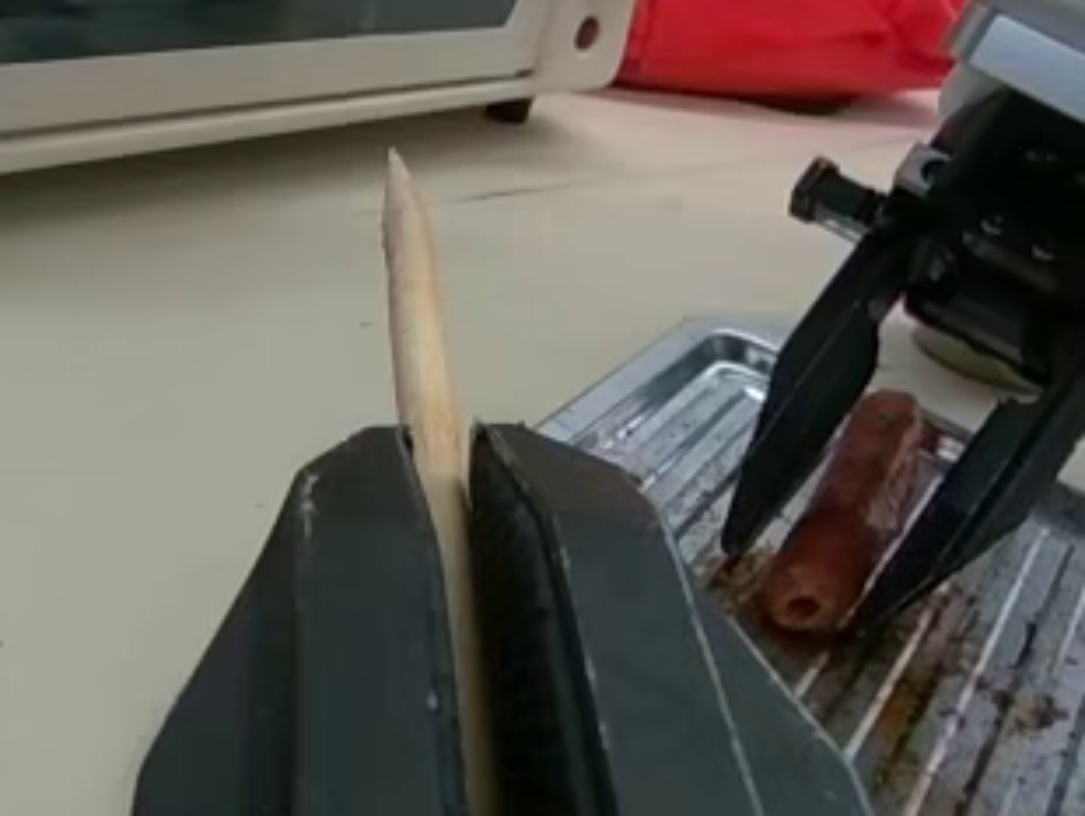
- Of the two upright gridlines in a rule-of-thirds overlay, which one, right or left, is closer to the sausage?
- Right.
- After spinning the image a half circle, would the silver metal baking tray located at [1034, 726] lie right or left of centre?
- Left.
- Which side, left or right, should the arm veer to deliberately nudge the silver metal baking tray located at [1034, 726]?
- Right.
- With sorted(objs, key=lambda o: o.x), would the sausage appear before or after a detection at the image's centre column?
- After.
